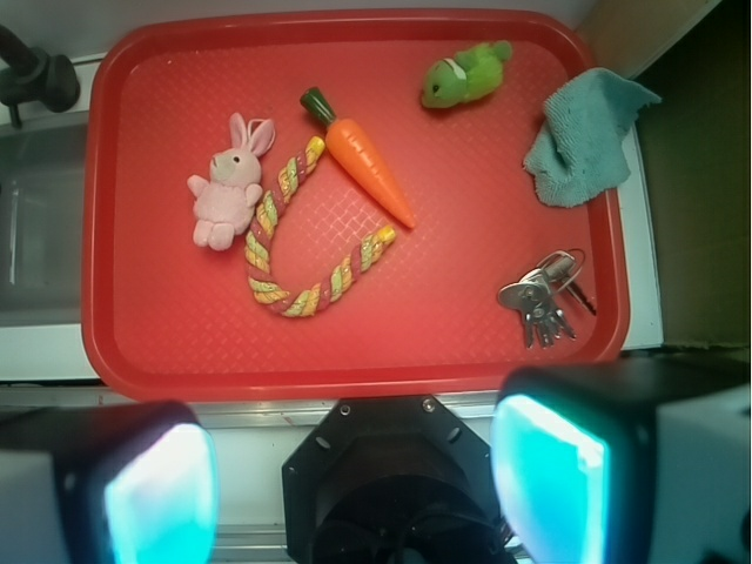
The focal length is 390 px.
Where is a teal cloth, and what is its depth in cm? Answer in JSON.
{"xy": [582, 134], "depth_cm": 27.8}
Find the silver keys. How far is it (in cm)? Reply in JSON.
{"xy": [543, 300], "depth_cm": 28.7}
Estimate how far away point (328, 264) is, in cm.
29.6
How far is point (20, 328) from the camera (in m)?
0.31
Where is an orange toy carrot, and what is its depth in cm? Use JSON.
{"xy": [367, 168], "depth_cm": 28.4}
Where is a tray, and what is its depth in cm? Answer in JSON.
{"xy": [178, 341], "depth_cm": 29.1}
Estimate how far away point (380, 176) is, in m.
0.28
